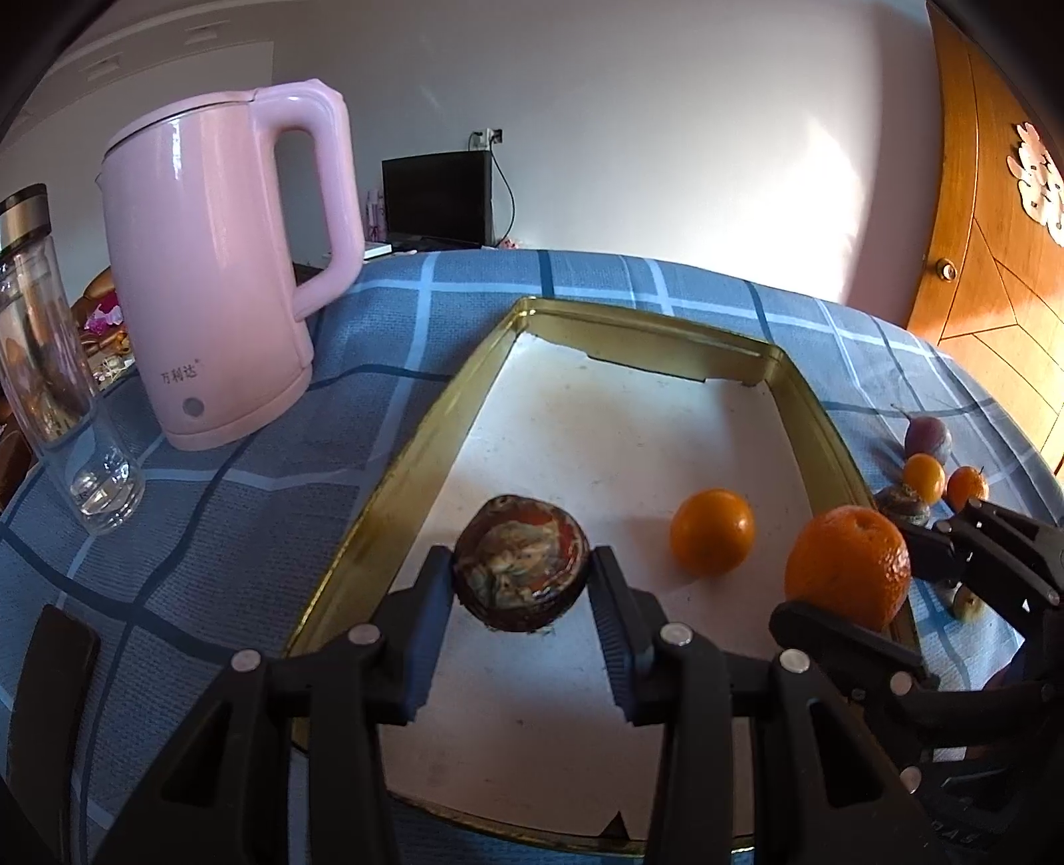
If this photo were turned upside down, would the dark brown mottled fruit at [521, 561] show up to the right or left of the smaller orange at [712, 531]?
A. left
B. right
B.
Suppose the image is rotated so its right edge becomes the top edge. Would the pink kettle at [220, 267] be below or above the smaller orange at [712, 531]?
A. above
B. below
B.
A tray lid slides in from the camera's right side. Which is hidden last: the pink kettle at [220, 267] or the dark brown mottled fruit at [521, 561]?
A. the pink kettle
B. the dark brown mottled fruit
A.
